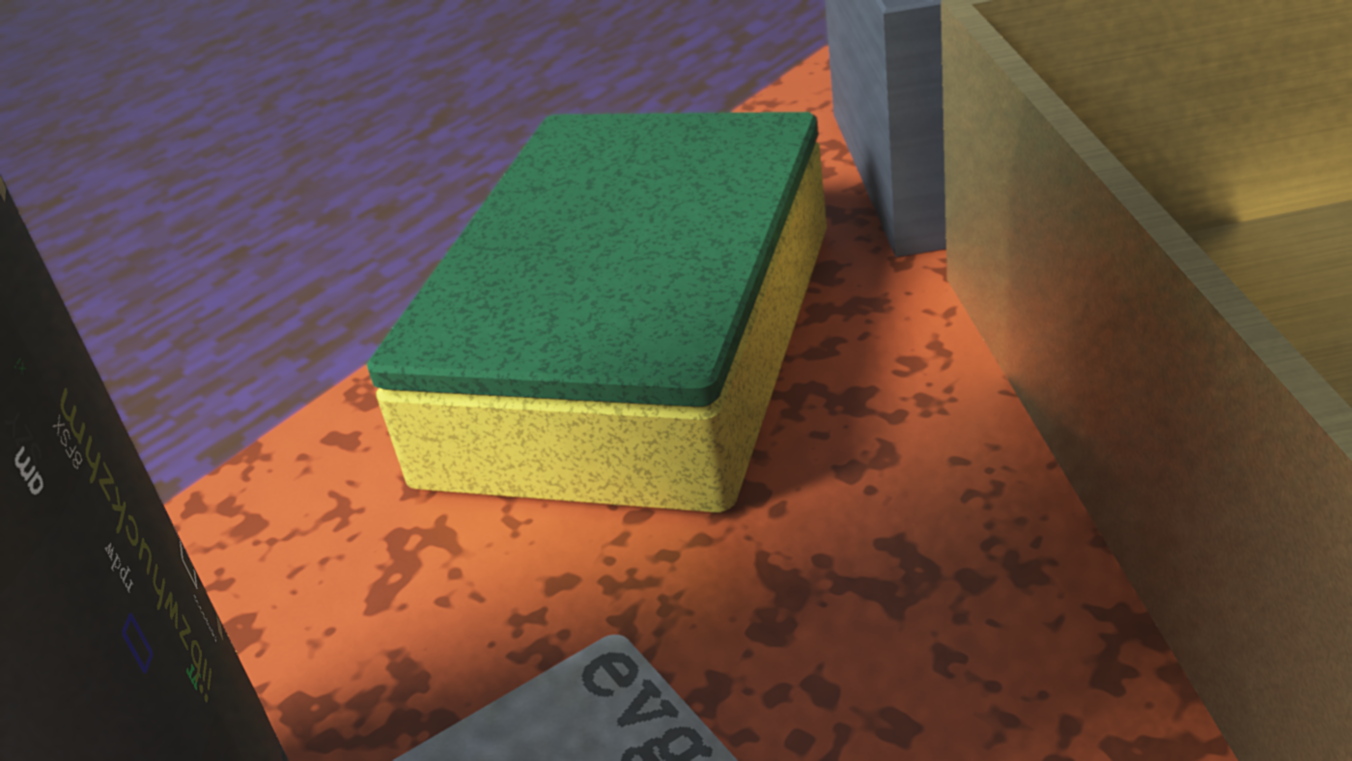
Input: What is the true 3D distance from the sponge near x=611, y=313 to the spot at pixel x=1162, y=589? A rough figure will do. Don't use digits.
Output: eleven centimetres
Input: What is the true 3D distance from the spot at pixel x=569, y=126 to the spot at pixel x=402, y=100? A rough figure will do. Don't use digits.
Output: one hundred ninety-five centimetres
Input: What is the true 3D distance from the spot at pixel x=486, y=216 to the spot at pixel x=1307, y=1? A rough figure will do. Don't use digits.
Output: eighteen centimetres
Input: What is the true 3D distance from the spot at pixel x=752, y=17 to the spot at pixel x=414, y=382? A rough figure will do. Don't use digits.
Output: two hundred eleven centimetres
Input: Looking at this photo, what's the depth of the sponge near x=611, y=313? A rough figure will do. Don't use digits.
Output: twenty-six centimetres
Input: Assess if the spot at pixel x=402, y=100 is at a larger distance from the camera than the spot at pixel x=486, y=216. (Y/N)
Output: Y
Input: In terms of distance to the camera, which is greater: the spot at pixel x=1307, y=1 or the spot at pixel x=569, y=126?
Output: the spot at pixel x=569, y=126
